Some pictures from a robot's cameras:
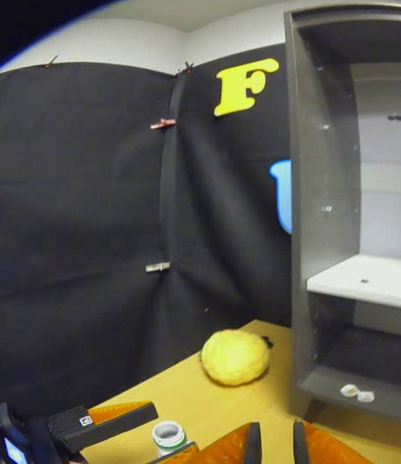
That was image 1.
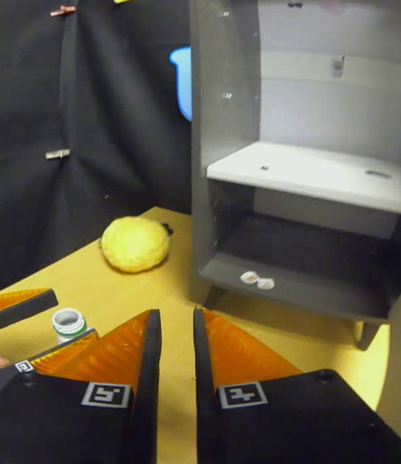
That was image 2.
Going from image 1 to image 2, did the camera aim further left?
no

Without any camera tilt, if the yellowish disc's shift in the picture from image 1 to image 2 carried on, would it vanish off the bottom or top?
top

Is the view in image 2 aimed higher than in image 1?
no

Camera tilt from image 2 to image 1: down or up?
up

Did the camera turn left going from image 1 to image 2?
no

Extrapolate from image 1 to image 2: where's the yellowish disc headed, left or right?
left

